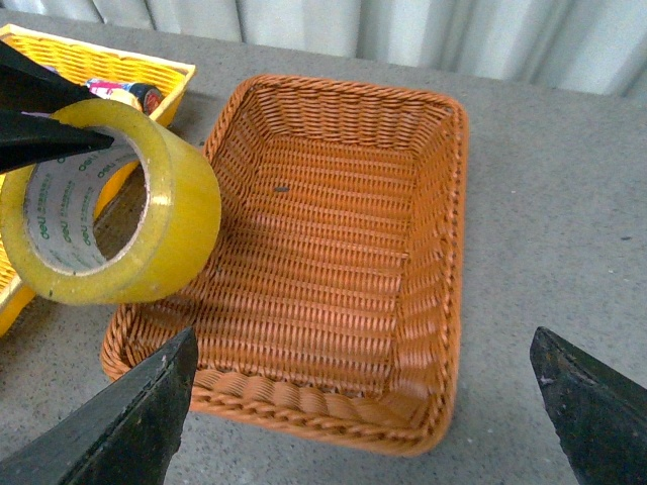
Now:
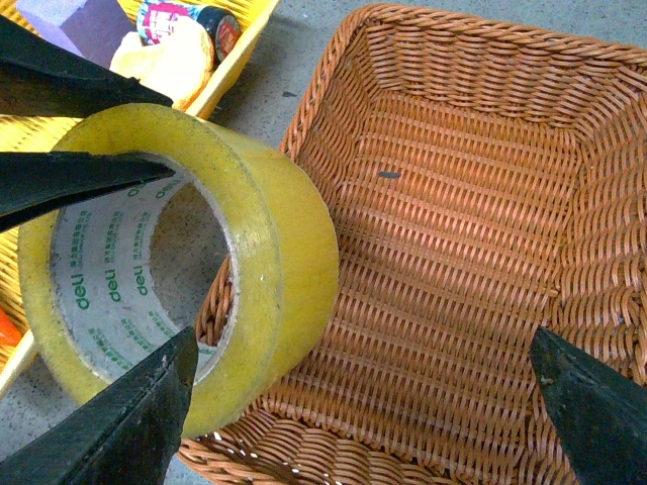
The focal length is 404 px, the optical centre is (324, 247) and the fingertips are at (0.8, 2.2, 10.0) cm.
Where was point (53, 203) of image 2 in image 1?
[32, 152]
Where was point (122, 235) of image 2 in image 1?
[73, 200]
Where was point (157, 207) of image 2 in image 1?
[98, 185]
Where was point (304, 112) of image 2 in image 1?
[211, 144]
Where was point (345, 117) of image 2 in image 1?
[244, 151]
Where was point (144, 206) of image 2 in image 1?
[89, 181]
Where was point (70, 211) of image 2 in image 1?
[40, 170]
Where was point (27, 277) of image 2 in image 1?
[6, 216]
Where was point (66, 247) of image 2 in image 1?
[35, 196]
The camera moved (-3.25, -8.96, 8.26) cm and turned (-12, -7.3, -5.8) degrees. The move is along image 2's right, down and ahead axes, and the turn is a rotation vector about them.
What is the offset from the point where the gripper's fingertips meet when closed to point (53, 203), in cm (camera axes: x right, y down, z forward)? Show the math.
Same point in image 1: (32, 152)
Lens distortion: small
With the camera's turn undone = (32, 152) rotated by (12, 7.3, 5.8) degrees = (100, 41)
Shift in y = 41 - 203 = -162 px
Pixels from centre = 41 - 247 = -206 px
Depth = (focal length · move down - pixels from centre · move ahead) / shift = (404 · (-8.96) - (-206) · 8.26) / (-162) = (-3619.84 - (-1701.56)) / (-162) = -1918.28 / (-162) = 11.8 cm
Right of the camera = (x - centre x) · depth / focal length = (53 - 324) · 11.8 / 404 = -7.9 cm
Down from the camera = (y - centre y) · depth / focal length = (203 - 247) · 11.8 / 404 = -1.3 cm
From the fingertips = (right, down, depth) - fingertips = (-7.9, -1.3, 11.8) - (0.8, 2.2, 10.0) = (-8.7, -3.5, 1.8) cm
Would closing now pinch that exact spot? no
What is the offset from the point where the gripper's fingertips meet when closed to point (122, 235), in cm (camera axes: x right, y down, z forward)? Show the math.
Same point in image 1: (73, 200)
Lens distortion: small
With the camera's turn undone = (73, 200) rotated by (12, 7.3, 5.8) degrees = (139, 94)
Shift in y = 94 - 235 = -141 px
Pixels from centre = 94 - 247 = -153 px
Depth = (focal length · move down - pixels from centre · move ahead) / shift = (404 · (-8.96) - (-153) · 8.26) / (-141) = (-3619.84 - (-1263.78)) / (-141) = -2356.06 / (-141) = 16.7 cm
Right of the camera = (x - centre x) · depth / focal length = (122 - 324) · 16.7 / 404 = -8.3 cm
Down from the camera = (y - centre y) · depth / focal length = (235 - 247) · 16.7 / 404 = -0.5 cm
From the fingertips = (right, down, depth) - fingertips = (-8.3, -0.5, 16.7) - (0.8, 2.2, 10.0) = (-9.1, -2.7, 6.7) cm
Would closing now pinch that exact spot? no
